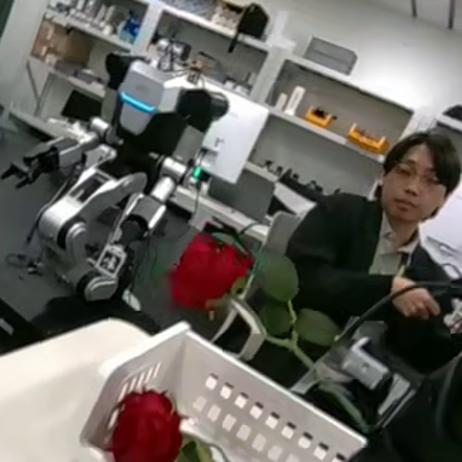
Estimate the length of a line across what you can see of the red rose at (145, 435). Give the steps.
Actual size ≈ 7.6 cm
Edge pixels: (114, 428), (180, 444)
Size in pixels = √((180 - 114)² + (444 - 428)²) = 68 px
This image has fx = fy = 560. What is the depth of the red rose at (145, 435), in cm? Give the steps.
Distance = focal length × actual size / size in pixels = 560 × 7.6 / 68 = 62.6 cm
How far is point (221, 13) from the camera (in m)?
5.143
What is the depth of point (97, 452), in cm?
59.7
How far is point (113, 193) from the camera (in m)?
2.148
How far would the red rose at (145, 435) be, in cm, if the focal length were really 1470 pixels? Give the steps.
Distance = focal length × actual size / size in pixels = 1470 × 7.6 / 68 = 164.3 cm
